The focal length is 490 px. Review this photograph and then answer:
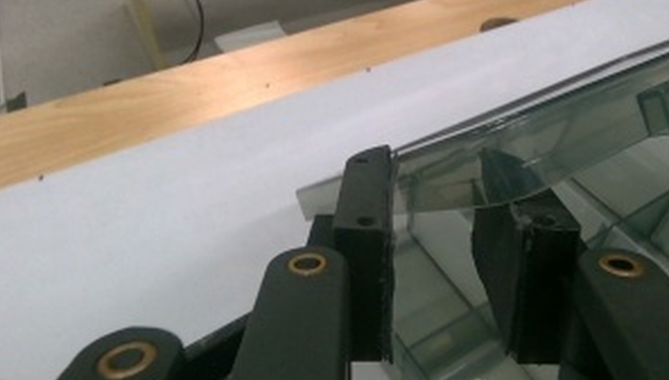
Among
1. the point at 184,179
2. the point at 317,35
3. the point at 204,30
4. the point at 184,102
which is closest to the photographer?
the point at 184,179

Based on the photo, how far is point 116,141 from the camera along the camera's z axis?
32.5 centimetres

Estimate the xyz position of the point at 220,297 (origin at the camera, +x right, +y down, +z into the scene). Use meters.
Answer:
(-0.049, 0.046, 0.218)

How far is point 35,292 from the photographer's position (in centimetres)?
22.5

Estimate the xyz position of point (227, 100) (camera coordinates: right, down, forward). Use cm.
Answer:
(-7.4, -6.3, 35.2)

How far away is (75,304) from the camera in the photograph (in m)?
0.22

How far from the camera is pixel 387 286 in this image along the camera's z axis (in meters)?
0.08

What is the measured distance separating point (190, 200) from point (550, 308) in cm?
21.0

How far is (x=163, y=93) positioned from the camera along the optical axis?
1.180ft

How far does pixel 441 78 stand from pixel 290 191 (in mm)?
139

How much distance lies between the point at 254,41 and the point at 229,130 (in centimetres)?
152.7

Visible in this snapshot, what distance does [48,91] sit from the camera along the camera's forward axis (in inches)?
62.35

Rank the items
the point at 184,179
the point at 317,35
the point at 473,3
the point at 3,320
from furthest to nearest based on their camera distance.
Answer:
1. the point at 473,3
2. the point at 317,35
3. the point at 184,179
4. the point at 3,320

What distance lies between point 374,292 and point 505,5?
1.413 ft

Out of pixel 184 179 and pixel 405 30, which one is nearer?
pixel 184 179

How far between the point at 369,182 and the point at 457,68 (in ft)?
0.87

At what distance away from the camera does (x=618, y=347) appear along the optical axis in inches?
2.26

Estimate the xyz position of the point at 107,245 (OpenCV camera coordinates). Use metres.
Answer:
(-0.105, 0.026, 0.241)

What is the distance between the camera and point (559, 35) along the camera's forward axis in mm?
361

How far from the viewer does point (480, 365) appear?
18.8 centimetres

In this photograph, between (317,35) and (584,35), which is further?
(317,35)

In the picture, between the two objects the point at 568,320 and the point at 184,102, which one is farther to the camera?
the point at 184,102
